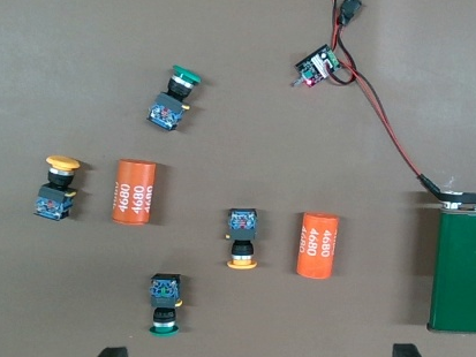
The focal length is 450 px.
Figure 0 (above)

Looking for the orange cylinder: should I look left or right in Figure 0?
right
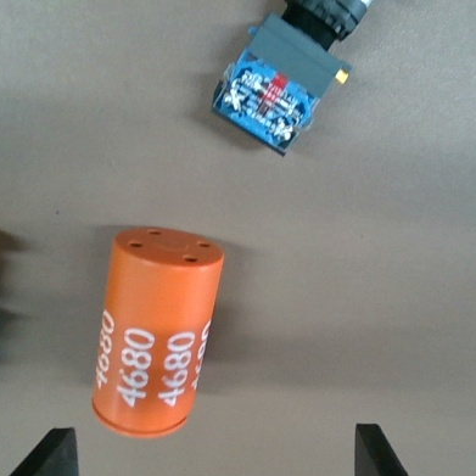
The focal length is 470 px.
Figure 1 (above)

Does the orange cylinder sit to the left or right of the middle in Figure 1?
left
